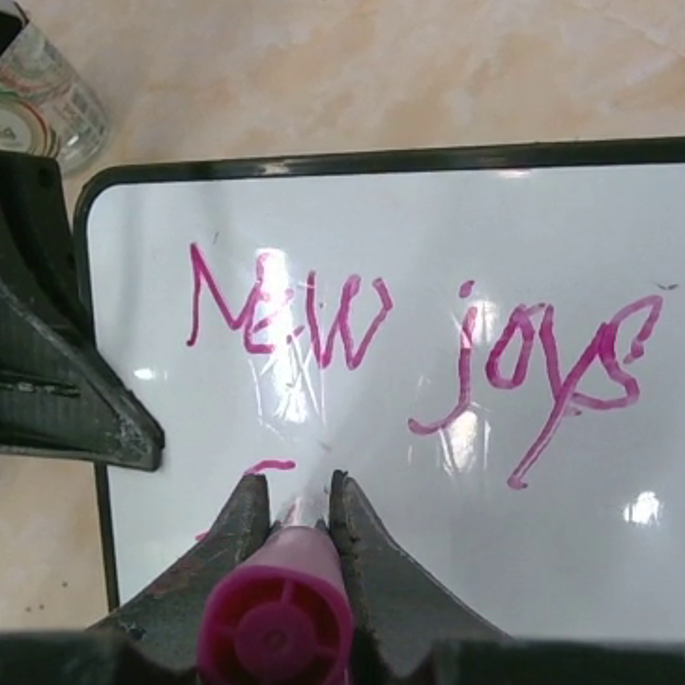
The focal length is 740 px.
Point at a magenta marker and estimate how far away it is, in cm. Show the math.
Position in the image: (277, 627)
Endpoints: (204, 613), (350, 613)
Size in the image = 350 - 204 = 146 px
Physical size ~ 1.4 cm
Distance from the camera = focal length * physical size / size in the image = 740 * 1.4 / 146 = 7.1 cm
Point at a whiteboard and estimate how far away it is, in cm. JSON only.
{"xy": [614, 390], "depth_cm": 17.6}
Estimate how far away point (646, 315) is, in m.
0.17
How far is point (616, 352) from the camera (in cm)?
17.4
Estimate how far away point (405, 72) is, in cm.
39.6
